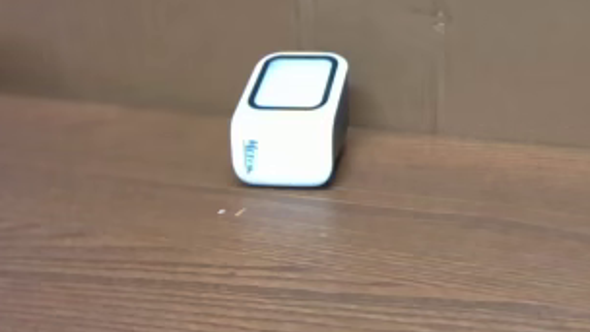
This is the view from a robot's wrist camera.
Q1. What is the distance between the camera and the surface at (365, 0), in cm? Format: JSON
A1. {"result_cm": 61.2}

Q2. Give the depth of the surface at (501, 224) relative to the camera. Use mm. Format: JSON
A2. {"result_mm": 467}

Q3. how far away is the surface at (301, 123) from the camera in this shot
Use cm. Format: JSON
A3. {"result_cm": 53.2}

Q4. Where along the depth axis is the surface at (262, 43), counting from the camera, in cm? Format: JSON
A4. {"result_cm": 68.8}

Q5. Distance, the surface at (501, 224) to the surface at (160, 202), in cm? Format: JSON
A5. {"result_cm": 28.6}

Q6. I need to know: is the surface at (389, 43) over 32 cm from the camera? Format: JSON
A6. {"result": true}

